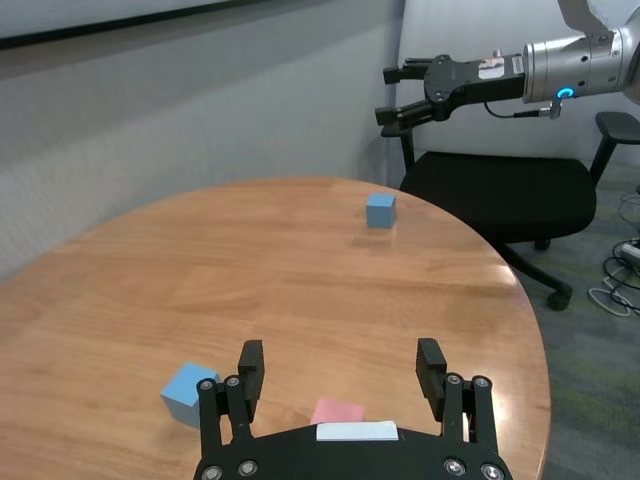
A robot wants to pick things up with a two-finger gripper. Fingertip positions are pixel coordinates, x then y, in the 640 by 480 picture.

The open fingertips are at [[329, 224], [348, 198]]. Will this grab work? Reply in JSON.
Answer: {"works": false, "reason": "misses"}

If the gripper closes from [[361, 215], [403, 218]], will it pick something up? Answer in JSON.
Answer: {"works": true}

